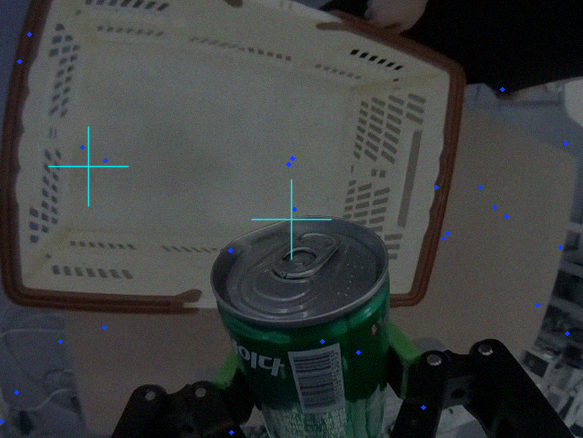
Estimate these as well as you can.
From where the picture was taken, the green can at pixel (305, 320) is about 8.7 cm away.
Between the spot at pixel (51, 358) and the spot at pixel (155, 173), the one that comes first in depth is the spot at pixel (155, 173).
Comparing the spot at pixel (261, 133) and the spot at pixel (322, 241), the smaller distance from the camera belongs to the spot at pixel (322, 241).
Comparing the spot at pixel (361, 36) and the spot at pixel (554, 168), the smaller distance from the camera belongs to the spot at pixel (361, 36).
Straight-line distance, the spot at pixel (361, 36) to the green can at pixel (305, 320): 26.6 cm.
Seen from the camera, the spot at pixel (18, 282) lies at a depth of 20.4 cm.
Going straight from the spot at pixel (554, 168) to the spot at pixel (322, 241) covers 93.3 cm.
